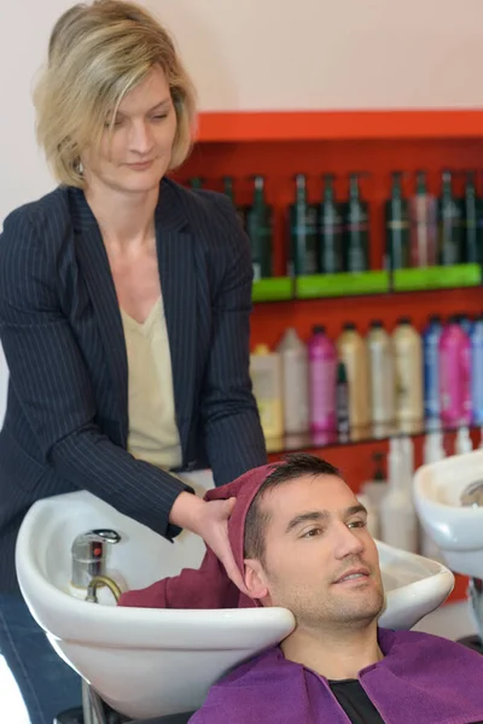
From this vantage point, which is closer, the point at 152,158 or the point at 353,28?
the point at 152,158

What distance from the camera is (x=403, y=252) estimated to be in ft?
10.8

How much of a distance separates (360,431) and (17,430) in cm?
150

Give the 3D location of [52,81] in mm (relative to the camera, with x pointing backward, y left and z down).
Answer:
(-1826, 300, -446)

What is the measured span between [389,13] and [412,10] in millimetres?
77

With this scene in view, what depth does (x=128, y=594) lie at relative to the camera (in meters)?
1.70

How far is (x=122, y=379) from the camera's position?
191cm

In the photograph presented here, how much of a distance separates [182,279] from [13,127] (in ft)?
2.86

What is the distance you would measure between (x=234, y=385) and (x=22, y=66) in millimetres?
1057

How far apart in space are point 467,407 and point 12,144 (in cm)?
156

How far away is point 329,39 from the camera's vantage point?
10.2 feet

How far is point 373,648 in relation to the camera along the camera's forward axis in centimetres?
161

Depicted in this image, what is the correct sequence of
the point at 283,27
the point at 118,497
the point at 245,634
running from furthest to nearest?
the point at 283,27, the point at 118,497, the point at 245,634

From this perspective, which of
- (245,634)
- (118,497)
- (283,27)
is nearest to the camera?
(245,634)

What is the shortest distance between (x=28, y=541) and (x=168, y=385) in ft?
1.26

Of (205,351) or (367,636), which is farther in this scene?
(205,351)

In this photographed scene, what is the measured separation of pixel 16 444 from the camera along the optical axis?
1.96m

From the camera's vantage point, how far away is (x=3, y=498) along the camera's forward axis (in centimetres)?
197

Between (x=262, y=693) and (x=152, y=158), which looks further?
(x=152, y=158)

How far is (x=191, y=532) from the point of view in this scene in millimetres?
1942

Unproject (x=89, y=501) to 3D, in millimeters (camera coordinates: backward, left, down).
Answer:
(-1905, 251, 231)

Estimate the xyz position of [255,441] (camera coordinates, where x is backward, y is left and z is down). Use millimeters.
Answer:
(-2010, -24, 138)

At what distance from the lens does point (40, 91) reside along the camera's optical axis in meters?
1.87
